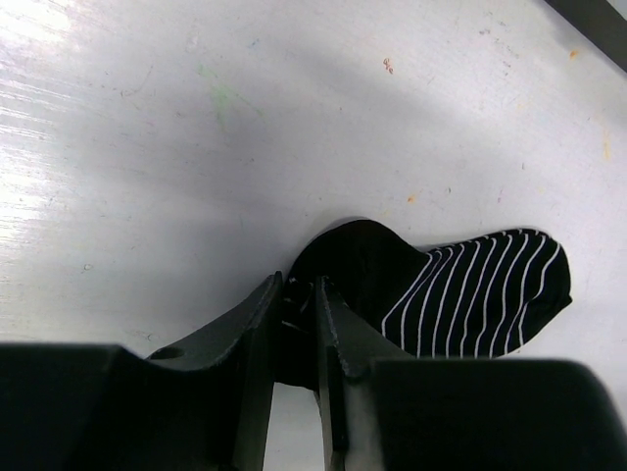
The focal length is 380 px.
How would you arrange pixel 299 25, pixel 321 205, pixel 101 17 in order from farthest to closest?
pixel 321 205 → pixel 299 25 → pixel 101 17

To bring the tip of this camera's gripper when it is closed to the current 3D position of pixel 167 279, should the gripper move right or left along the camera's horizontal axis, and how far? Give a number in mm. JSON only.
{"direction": "left", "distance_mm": 45}

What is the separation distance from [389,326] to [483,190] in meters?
0.080

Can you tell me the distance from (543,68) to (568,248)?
119mm

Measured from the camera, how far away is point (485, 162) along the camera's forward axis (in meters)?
0.181

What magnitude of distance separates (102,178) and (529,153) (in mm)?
191

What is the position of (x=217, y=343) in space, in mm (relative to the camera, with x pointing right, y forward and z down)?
(-20, 81, 22)

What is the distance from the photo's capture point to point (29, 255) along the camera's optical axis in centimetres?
11.3

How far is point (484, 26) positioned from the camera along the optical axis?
154 mm

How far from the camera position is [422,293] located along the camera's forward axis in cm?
18.4

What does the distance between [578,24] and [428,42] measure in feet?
0.269

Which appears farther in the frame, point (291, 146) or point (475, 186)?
point (475, 186)

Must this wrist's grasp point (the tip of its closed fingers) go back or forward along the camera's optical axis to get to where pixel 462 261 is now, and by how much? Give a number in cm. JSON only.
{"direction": "forward", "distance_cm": 4.0}

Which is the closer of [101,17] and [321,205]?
[101,17]

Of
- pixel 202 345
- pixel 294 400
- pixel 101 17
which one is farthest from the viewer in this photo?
pixel 294 400

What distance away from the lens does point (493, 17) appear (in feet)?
0.505

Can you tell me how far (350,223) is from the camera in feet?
0.513

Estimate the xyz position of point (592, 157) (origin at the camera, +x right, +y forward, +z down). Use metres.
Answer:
(0.160, 0.216, -0.046)

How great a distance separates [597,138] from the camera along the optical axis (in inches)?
8.34

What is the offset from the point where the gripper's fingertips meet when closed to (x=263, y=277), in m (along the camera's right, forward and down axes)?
(-0.013, 0.000, -0.002)

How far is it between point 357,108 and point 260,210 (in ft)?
0.171

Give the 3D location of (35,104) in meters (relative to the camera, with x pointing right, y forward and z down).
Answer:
(-0.074, 0.101, -0.036)

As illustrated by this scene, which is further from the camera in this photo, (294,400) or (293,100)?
(294,400)

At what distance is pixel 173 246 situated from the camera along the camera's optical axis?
0.130 m

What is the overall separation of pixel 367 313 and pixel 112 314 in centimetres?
10.3

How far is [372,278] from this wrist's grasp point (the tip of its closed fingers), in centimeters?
3.7

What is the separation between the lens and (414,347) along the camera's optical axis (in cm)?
19.2
